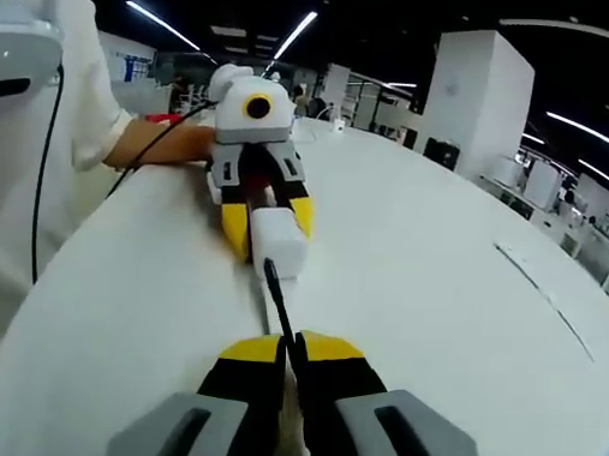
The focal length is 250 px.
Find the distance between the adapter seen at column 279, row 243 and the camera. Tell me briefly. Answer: Close to 17.0 centimetres.
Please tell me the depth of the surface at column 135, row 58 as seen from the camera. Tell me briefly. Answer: Its depth is about 384.1 centimetres.
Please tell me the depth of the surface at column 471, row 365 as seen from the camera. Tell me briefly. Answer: I'd say 13.8 centimetres.
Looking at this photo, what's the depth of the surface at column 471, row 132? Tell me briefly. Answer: 224.9 centimetres from the camera.
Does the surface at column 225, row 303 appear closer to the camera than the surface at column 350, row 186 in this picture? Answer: Yes
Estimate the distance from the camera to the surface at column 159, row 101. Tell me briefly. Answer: Somewhere near 332.9 centimetres.
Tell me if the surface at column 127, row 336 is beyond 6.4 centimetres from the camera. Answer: Yes
